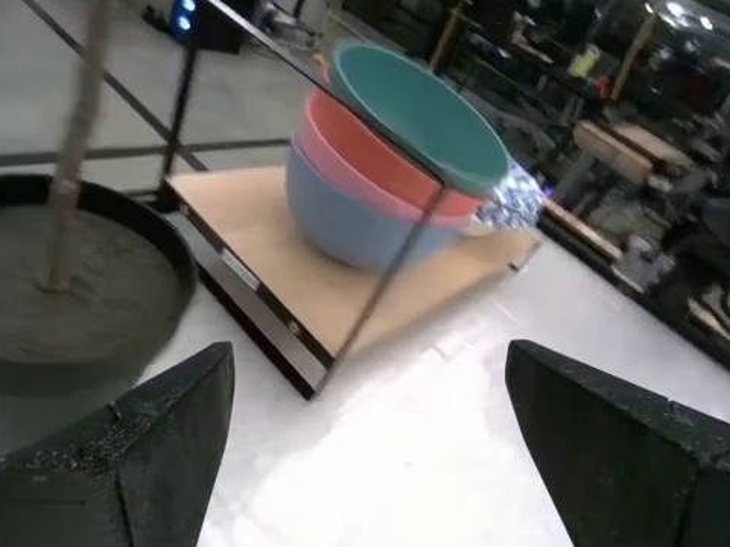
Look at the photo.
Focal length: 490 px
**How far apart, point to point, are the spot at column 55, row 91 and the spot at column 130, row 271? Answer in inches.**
68.2 inches

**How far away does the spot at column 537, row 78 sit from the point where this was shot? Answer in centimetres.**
286.4 centimetres

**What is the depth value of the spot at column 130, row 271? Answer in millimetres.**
223 millimetres

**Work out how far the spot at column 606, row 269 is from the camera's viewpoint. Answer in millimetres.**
705 millimetres

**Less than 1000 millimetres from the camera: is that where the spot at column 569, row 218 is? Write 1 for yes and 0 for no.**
1

